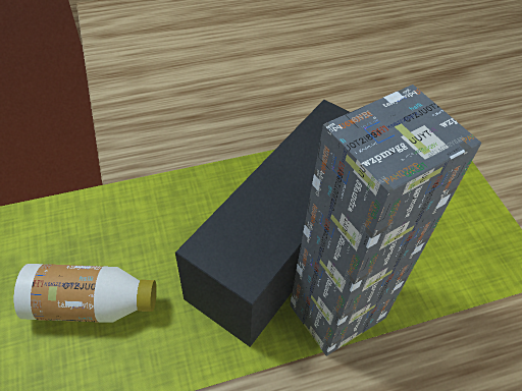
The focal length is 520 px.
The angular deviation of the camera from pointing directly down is 37°.
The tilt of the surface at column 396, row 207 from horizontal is 90°.
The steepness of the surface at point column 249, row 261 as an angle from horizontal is 0°.
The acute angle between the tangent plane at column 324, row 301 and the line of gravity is 0°.
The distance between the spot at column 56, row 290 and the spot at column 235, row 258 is 7 inches.
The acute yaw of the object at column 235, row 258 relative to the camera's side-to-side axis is 54°.
